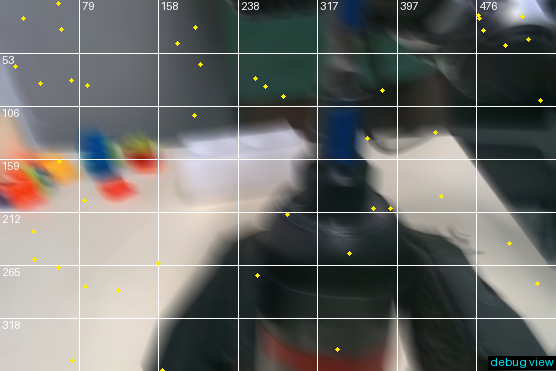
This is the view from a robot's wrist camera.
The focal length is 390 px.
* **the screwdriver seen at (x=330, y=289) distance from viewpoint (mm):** 72
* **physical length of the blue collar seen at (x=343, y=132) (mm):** 10
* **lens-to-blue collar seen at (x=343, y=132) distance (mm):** 70
